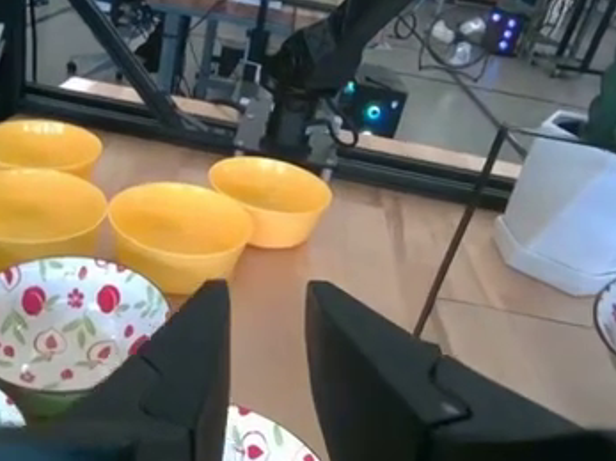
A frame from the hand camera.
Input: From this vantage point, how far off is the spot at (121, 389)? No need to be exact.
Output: The depth is 63 mm.
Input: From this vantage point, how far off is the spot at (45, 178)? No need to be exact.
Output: The depth is 529 mm.
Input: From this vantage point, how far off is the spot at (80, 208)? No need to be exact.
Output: The depth is 523 mm.
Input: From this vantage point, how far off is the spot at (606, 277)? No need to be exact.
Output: The depth is 627 mm.
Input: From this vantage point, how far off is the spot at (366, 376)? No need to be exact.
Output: The depth is 80 mm.
